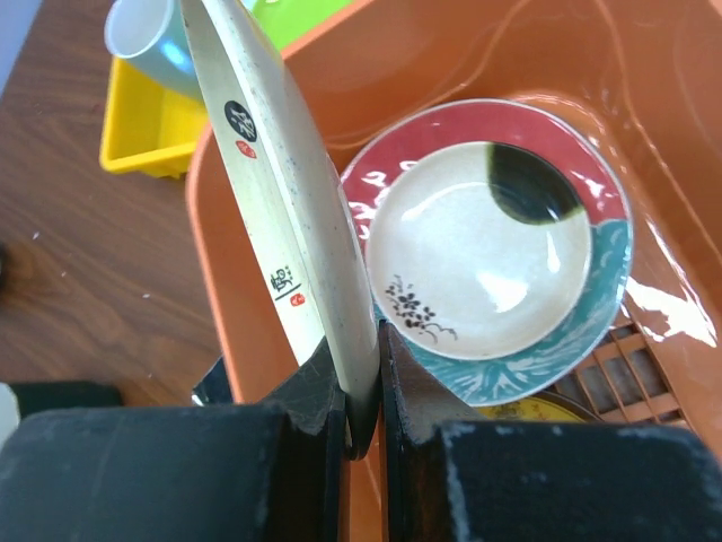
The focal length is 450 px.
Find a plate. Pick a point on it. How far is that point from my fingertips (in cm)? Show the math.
Where the fingertips would meet: pixel (365, 331), depth ≈ 14.9 cm
Plate: pixel (480, 239), depth ≈ 31.0 cm
Ahead = object depth - fingertip depth = 31.0 - 14.9 = 16.1 cm
Right of the fingertips ≈ 7.8 cm
Down from the fingertips ≈ -4.4 cm
Distance = sqrt(ahead^2 + right^2 + down^2) = sqrt(16.1^2 + 7.8^2 + (-4.4)^2) = 18.4 cm
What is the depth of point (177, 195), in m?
0.502
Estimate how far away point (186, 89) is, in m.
0.467
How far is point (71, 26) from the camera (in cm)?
63.6
